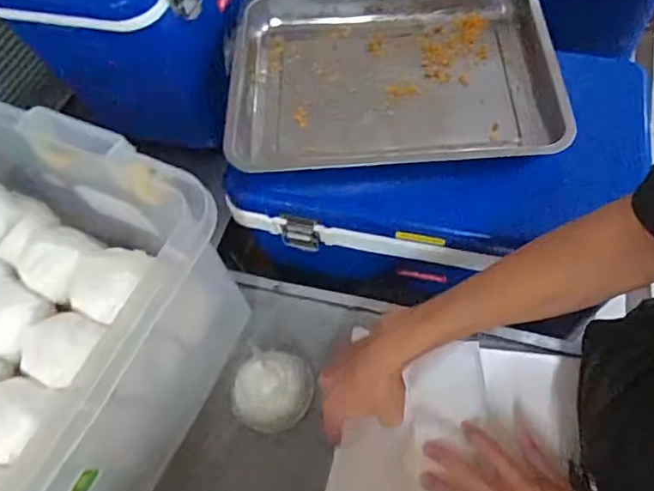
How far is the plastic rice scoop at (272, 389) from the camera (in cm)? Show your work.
Opposite edges: (272, 349), (272, 433)
Physical size ~ 9.6 cm
Apparent size = 433 - 349 = 84 px
Focal length ~ 540 px
Depth = focal length * physical size / apparent size = 540 * 9.6 / 84 = 61.7 cm
